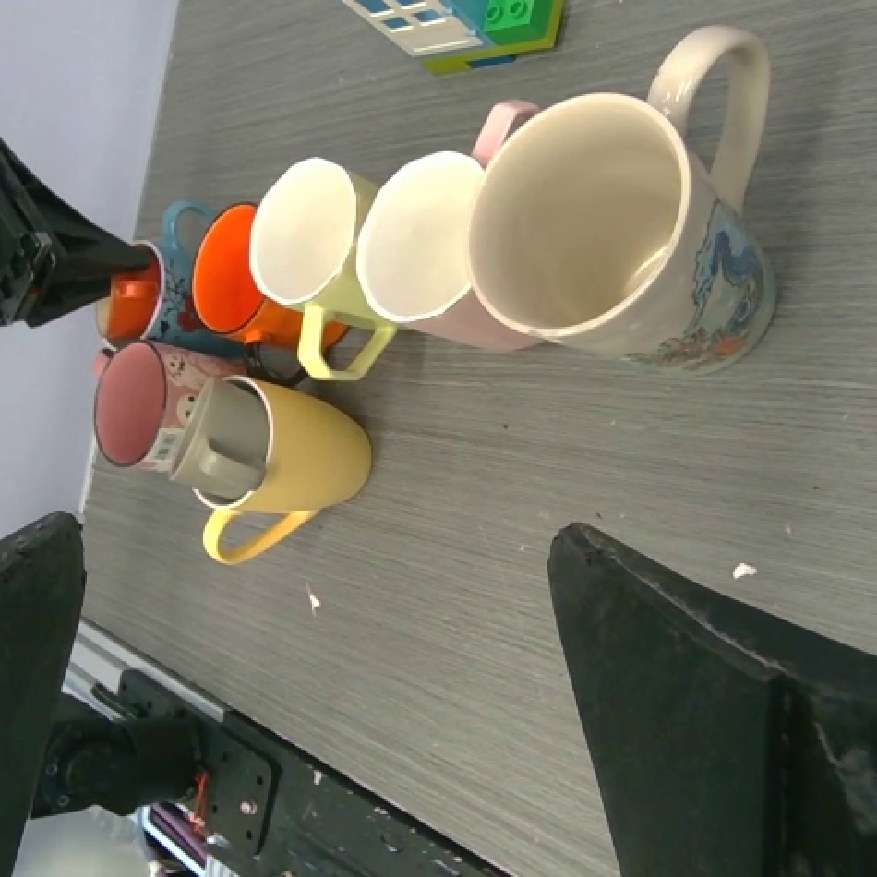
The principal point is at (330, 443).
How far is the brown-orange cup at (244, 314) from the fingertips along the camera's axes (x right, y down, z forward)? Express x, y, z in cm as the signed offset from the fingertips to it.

(-5.3, -10.2, 37.3)

